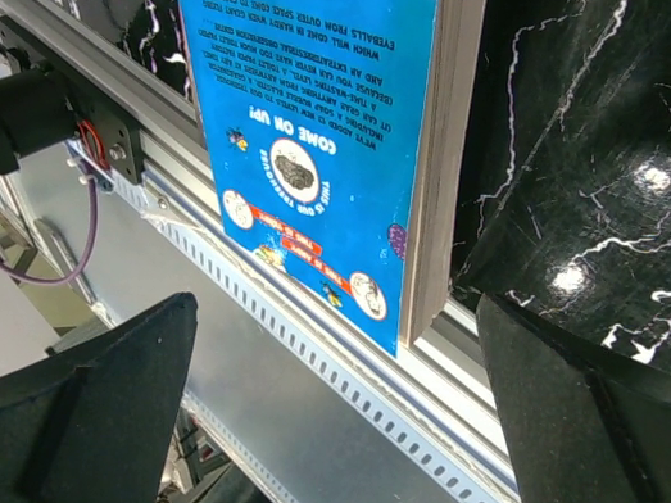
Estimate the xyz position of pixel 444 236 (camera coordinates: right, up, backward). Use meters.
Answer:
(0.044, 0.006, -0.201)

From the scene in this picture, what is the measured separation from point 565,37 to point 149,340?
151mm

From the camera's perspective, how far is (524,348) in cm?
11.2

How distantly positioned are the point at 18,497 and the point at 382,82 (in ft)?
0.44

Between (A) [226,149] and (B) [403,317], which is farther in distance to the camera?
(A) [226,149]

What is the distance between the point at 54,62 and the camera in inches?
16.32

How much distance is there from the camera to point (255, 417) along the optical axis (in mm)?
579

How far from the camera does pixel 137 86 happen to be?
14.18 inches

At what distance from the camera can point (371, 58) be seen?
15.3 cm

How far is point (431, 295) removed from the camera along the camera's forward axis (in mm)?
221

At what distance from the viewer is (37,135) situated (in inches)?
16.03

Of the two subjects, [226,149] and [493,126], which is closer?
[493,126]

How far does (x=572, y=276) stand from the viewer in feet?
0.66

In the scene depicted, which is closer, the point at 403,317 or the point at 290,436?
the point at 403,317

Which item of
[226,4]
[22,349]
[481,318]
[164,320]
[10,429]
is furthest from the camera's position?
[22,349]

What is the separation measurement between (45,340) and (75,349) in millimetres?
2665

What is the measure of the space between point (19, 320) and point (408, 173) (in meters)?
2.72

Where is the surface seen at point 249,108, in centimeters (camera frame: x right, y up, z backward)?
(-3.7, 6.1, -21.3)

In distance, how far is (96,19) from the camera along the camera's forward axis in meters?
0.35

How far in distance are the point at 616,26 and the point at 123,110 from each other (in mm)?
349

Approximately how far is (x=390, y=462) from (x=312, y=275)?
225 millimetres

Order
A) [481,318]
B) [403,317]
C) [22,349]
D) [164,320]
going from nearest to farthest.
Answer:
[164,320], [481,318], [403,317], [22,349]

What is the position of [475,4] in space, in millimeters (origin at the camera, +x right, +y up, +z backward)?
(40, 71, -141)
